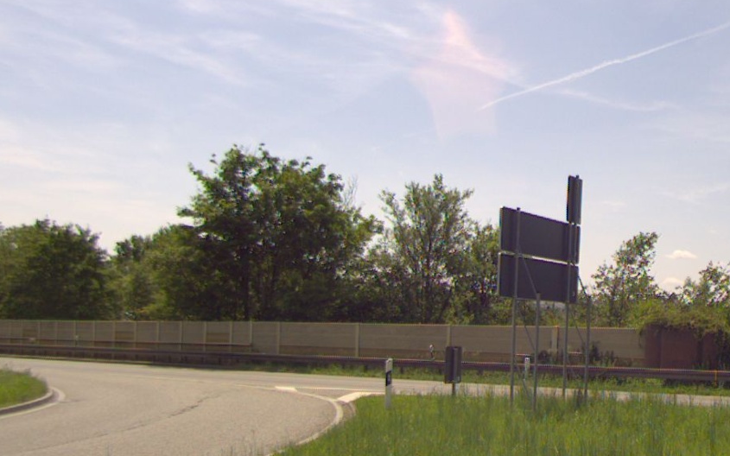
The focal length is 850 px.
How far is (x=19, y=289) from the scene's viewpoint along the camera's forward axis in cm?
6528

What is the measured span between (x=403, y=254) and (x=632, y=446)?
36906 millimetres

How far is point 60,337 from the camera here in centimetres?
5444

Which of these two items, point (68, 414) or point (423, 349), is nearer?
point (68, 414)

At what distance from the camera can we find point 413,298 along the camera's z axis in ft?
152

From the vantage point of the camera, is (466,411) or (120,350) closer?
(466,411)

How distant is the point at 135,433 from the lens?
41.6ft

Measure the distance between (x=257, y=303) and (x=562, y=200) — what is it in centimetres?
3097

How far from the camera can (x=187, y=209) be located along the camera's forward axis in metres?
47.7

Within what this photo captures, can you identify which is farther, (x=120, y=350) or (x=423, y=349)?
(x=120, y=350)

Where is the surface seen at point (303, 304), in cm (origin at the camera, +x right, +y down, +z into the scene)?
(-284, 359, 4253)

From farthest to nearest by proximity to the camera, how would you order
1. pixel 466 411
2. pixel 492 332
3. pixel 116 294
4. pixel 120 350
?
pixel 116 294
pixel 120 350
pixel 492 332
pixel 466 411

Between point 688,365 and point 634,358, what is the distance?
2835 mm

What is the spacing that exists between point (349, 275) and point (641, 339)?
18382 mm

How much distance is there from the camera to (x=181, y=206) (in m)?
47.5

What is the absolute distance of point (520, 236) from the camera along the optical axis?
51.3 ft

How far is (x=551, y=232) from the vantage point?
1652 centimetres

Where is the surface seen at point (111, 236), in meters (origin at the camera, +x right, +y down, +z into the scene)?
(-20.42, 0.91, 77.01)

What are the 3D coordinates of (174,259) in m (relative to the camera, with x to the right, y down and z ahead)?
(-9.79, 1.70, 48.40)

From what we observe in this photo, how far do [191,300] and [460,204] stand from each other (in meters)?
14.6

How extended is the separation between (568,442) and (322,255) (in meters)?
36.5

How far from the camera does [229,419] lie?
1429cm

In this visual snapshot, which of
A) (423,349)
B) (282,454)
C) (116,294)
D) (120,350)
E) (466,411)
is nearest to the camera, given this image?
(282,454)
